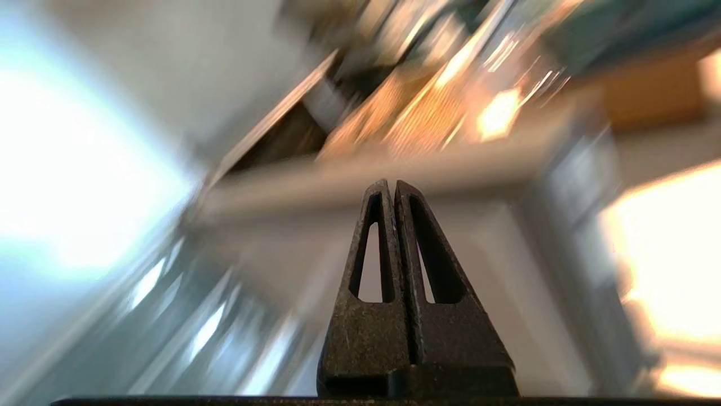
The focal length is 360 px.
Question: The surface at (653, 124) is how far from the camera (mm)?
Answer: 583

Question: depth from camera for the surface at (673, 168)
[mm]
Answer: 549

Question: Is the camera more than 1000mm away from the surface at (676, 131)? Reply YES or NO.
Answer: NO

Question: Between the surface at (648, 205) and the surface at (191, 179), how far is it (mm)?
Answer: 728

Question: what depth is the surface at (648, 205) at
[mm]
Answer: 529

